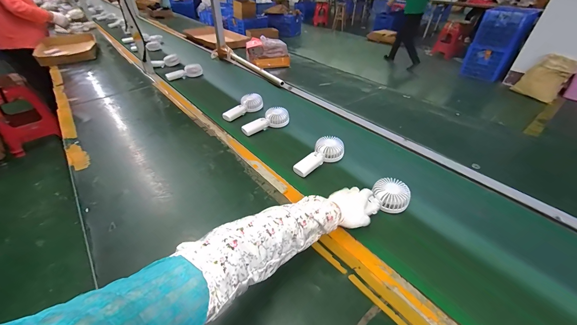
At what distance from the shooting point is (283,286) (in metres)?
0.445

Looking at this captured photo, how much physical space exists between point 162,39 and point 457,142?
6.325ft

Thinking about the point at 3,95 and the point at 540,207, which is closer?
the point at 540,207

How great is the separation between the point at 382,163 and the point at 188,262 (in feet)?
2.035

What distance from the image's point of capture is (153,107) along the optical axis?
973 millimetres

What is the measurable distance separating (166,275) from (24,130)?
2.173 m

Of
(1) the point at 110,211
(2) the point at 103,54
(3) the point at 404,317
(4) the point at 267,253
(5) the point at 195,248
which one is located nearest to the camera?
(5) the point at 195,248

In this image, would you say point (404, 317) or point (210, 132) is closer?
point (404, 317)

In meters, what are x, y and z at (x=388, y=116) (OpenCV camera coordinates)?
(0.388, -0.178, 0.939)

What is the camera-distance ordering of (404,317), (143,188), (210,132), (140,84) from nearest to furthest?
(404,317) → (143,188) → (210,132) → (140,84)

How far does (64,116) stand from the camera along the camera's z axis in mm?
915

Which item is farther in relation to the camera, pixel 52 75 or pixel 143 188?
pixel 52 75

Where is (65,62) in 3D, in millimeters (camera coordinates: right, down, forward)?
(-1211, -547, 1323)

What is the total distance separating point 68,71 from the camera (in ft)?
4.112

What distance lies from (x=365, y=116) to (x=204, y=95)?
796 millimetres

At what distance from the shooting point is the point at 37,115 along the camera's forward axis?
1.789 meters

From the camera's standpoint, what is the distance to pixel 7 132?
149.4 centimetres

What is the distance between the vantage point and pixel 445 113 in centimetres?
97.0

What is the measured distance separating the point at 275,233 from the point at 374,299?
220mm

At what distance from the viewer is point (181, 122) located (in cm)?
90.6

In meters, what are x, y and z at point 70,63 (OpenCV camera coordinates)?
(-1.191, -0.543, 1.331)

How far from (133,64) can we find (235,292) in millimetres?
1487

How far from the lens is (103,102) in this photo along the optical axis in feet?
3.276
